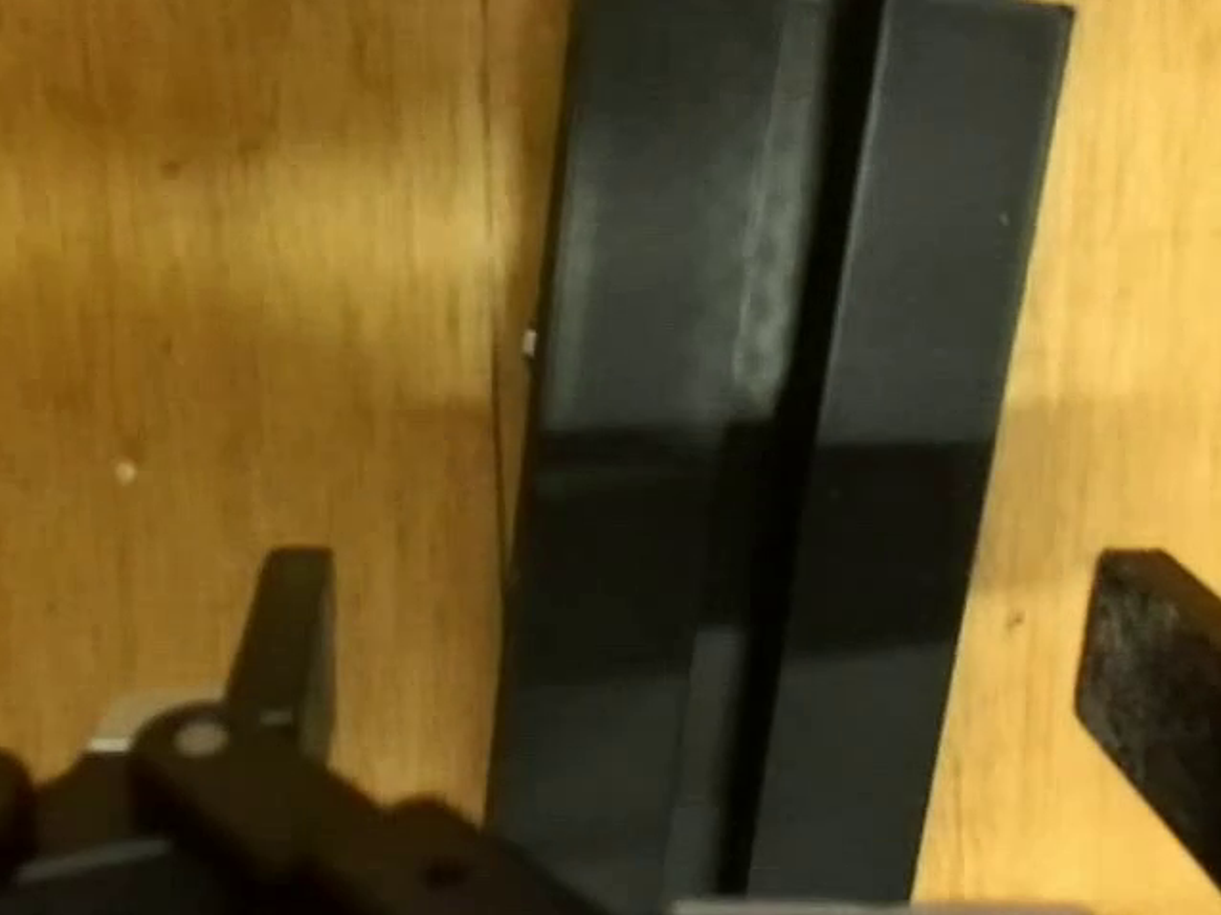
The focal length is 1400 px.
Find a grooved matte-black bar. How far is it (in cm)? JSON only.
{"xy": [957, 123], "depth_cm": 19.1}
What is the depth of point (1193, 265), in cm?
20.6
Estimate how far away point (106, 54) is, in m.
0.191
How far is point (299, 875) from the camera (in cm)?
9.4
